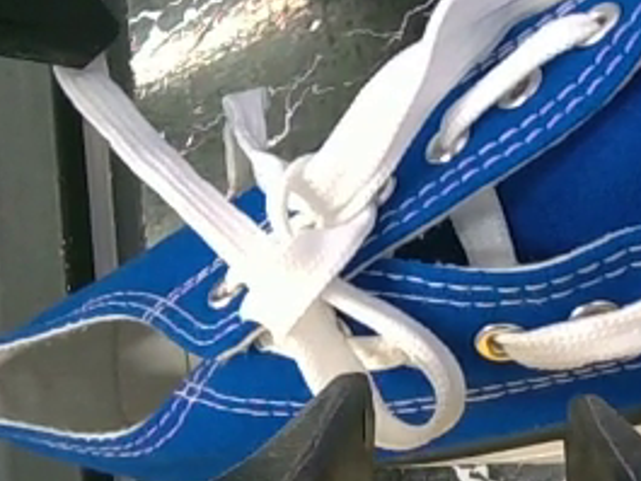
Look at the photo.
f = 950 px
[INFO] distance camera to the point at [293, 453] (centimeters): 11.4
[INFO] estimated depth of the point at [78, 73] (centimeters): 22.4
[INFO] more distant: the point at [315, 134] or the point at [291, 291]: point at [315, 134]
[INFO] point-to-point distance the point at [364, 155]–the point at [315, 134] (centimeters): 10.3
